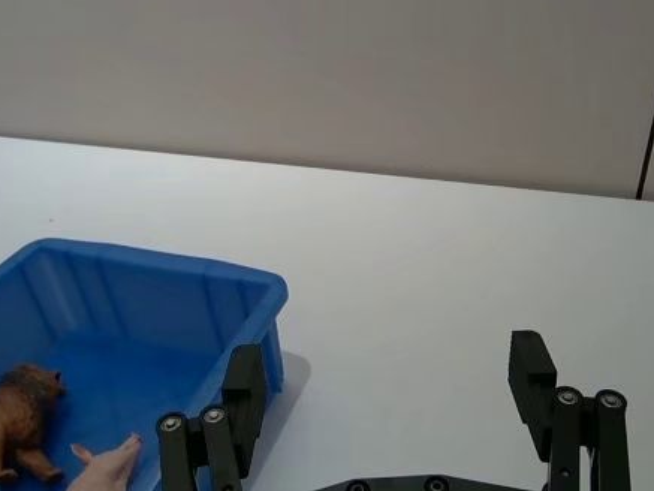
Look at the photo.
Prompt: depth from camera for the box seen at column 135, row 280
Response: ~0.374 meters.

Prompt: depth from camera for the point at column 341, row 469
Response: ~0.326 meters.

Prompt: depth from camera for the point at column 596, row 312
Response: ~0.394 meters.

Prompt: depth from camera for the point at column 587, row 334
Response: ~0.380 meters.

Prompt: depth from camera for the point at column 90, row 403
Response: ~0.370 meters.

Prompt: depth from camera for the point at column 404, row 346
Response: ~0.391 meters.

